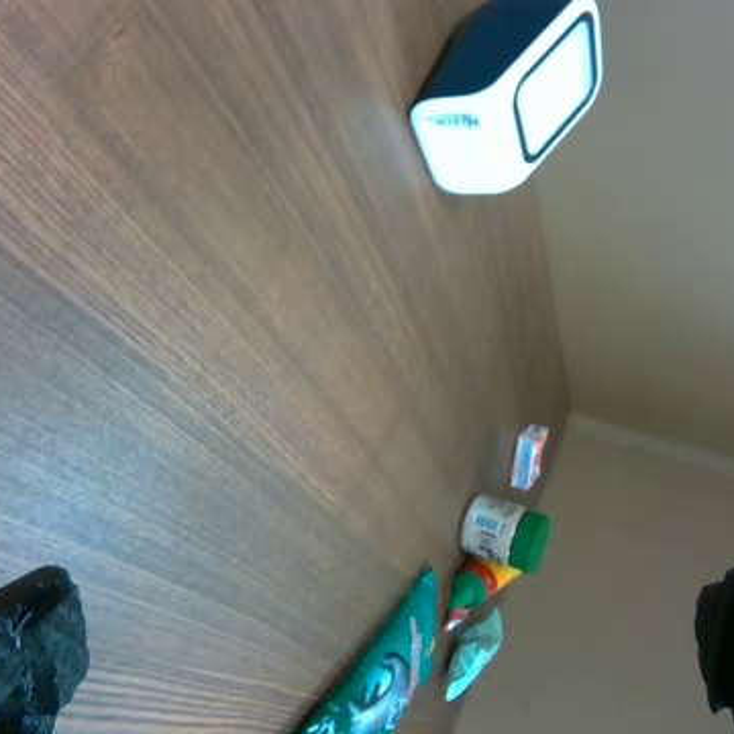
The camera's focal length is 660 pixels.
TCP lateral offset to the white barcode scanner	Right: 6.6 centimeters.
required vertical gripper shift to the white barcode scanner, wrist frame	Up: 4.9 centimeters.
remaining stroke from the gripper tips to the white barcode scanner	36.4 centimeters.
